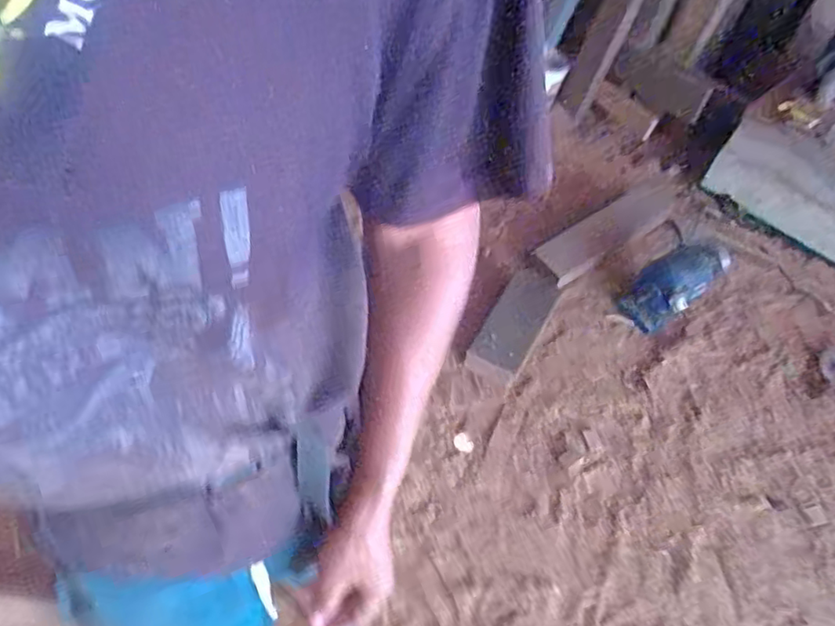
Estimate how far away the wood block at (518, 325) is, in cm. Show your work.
Opposite edges: (546, 274), (483, 376)
True size ~ 31.1 cm
Size in the image = sqrt((546 - 483)**2 + (376 - 274)**2) = 120 px
Focal length ~ 620 px
Depth = focal length * true size / size in the image = 620 * 31.1 / 120 = 160.7 cm
